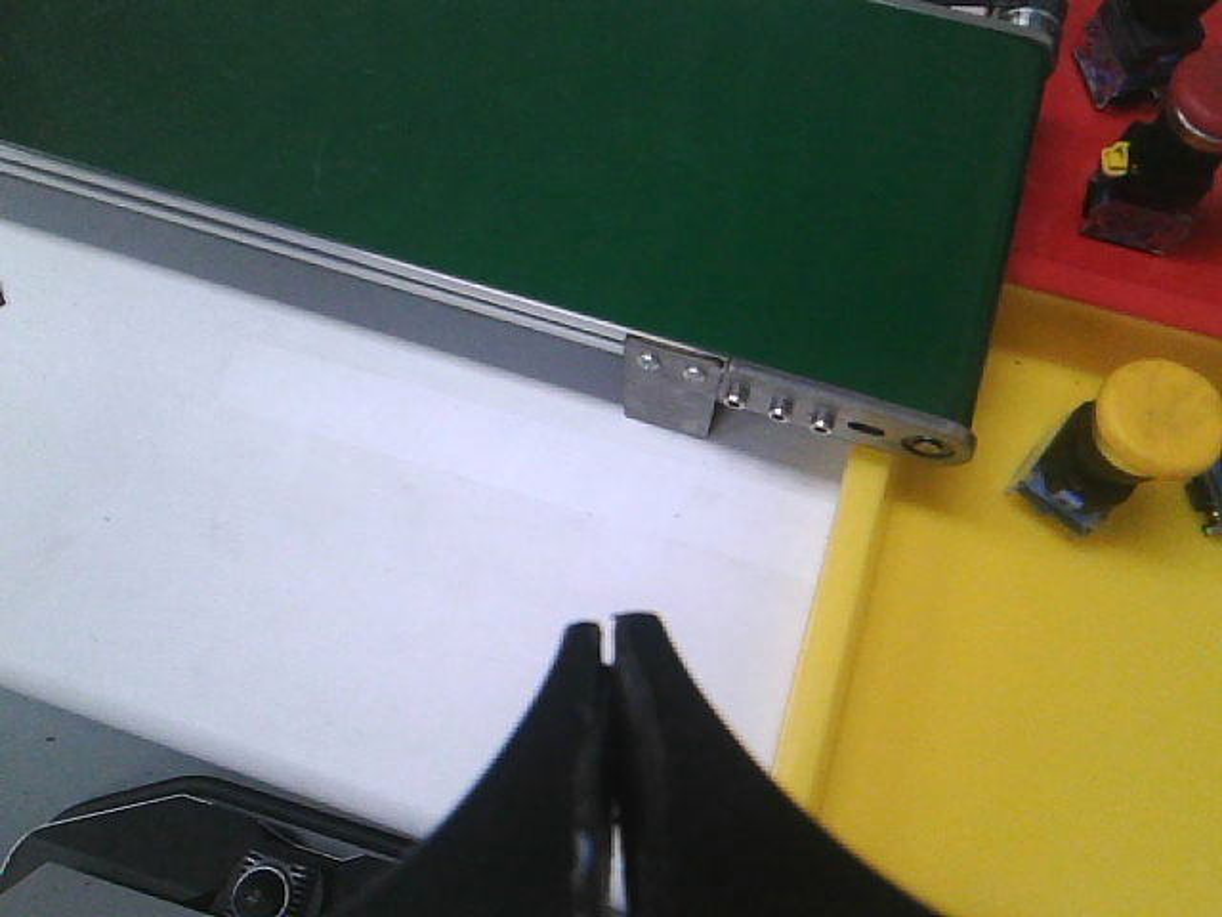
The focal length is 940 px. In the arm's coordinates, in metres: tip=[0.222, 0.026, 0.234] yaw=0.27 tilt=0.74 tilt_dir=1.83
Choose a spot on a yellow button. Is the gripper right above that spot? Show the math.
Yellow button: pixel (1156, 409)
Spot straight below the gripper: (620, 772)
Offset right in the image ≈ 0.161 m
Offset up in the image ≈ 0.097 m
Image right, in the arm's axes = (cos(yaw), sin(yaw)) = (cos(0.27), sin(0.27)) = (0.964, 0.267)
Image up, in the arm's axes = (-sin(yaw), cos(yaw)) = (-0.267, 0.964)
Move = offset right × image right + offset up × image up = 0.161 × (0.964, 0.267) + 0.097 × (-0.267, 0.964) = (0.129, 0.136) m
New position = tip + move = (0.222, 0.026) + (0.129, 0.136) = (0.351, 0.162) m
Length of the move = √(0.129² + 0.136²) = 0.187 m
Lined up (within 0.02 m)? 0.187 ≥ 0.02, so no
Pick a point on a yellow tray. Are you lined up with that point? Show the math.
Yellow tray: pixel (1003, 725)
Spot straight below the gripper: (620, 772)
Offset right in the image ≈ 0.130 m
Offset up in the image ≈ 0.014 m
Image right, in the arm's axes = (cos(yaw), sin(yaw)) = (cos(0.27), sin(0.27)) = (0.964, 0.267)
Image up, in the arm's axes = (-sin(yaw), cos(yaw)) = (-0.267, 0.964)
Move = offset right × image right + offset up × image up = 0.130 × (0.964, 0.267) + 0.014 × (-0.267, 0.964) = (0.122, 0.048) m
New position = tip + move = (0.222, 0.026) + (0.122, 0.048) = (0.344, 0.074) m
Length of the move = √(0.122² + 0.048²) = 0.131 m
Lined up (within 0.02 m)? 0.131 ≥ 0.02, so no
